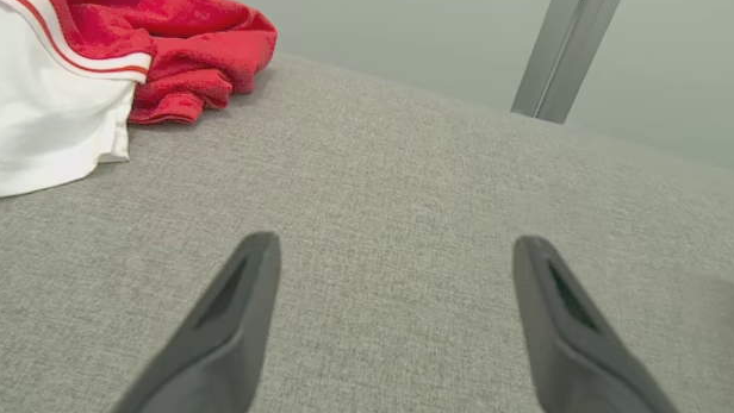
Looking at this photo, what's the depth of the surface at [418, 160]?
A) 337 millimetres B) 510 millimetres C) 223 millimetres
A)

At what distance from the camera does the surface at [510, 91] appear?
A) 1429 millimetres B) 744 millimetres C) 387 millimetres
B)

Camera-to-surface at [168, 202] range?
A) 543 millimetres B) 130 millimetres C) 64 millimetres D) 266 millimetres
D)

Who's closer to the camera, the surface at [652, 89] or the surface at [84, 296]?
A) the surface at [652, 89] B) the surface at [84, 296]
B)

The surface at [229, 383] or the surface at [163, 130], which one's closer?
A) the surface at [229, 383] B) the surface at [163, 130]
A)

